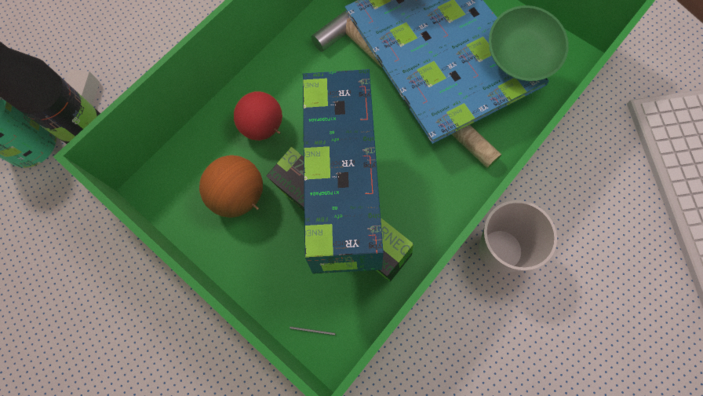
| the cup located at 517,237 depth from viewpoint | 595 mm |
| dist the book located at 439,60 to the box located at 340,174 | 255 mm |
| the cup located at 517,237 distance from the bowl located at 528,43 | 246 mm |
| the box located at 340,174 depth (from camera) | 471 mm |
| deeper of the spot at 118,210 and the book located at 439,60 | The book located at 439,60 |
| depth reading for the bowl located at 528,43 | 611 mm |
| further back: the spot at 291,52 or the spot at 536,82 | The spot at 291,52 |
